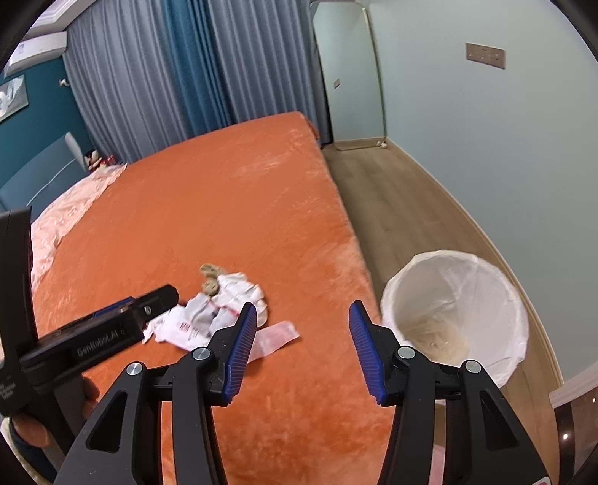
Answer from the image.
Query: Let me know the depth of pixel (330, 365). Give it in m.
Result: 0.290 m.
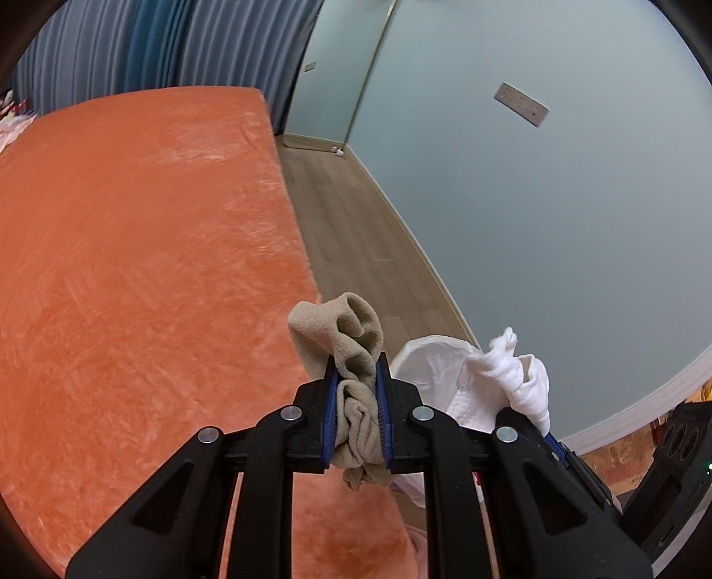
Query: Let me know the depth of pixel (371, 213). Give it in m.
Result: 1.517 m.
